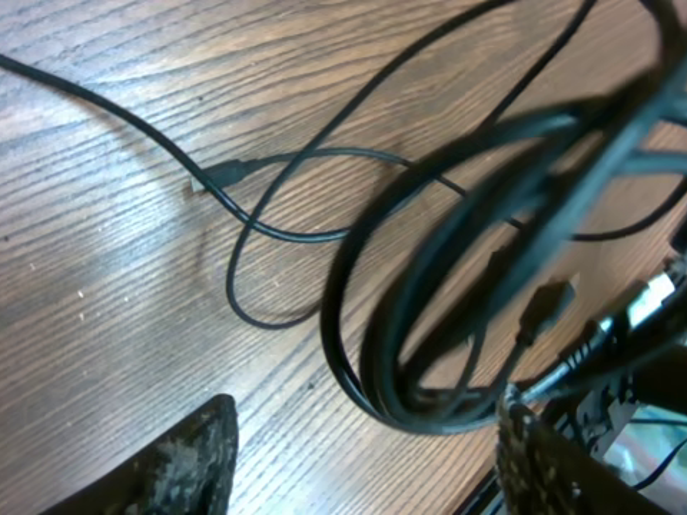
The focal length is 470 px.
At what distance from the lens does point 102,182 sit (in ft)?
0.754

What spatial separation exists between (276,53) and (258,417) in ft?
0.690

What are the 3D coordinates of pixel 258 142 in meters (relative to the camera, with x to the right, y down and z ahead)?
(-0.048, -0.065, 0.266)

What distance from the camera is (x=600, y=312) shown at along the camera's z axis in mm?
443

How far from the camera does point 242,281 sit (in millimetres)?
266

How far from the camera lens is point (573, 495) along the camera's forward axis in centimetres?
6.0

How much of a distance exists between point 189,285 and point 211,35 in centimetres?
13.3

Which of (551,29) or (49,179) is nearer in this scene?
(49,179)

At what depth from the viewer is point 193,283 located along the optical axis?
253mm

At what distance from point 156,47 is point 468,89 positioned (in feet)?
0.706

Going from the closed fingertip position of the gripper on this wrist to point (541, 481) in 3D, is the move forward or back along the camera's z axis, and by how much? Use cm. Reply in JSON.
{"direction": "back", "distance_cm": 2.5}

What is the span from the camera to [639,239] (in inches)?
18.62

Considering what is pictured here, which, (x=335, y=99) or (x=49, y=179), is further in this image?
(x=335, y=99)

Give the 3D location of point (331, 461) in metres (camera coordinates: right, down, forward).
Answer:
(-0.007, 0.132, 0.300)

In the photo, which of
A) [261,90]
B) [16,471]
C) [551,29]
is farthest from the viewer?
[551,29]

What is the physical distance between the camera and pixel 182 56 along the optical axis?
0.802 ft

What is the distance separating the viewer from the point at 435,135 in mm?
329

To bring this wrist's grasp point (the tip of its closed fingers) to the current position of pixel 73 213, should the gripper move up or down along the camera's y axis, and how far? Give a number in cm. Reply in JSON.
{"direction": "up", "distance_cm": 5.4}

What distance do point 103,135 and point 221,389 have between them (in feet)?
0.473

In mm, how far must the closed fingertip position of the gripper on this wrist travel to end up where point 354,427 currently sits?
227

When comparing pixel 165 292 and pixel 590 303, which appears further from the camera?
pixel 590 303

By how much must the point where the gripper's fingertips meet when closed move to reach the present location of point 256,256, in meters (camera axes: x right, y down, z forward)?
(-0.054, -0.034, 0.174)

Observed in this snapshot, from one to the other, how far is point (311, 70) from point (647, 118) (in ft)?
0.744

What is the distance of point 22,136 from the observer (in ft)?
0.702

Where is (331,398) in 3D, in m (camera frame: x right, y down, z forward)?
(-0.007, 0.090, 0.298)

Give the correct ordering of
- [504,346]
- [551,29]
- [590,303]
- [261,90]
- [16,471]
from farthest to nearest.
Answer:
[590,303]
[551,29]
[504,346]
[261,90]
[16,471]
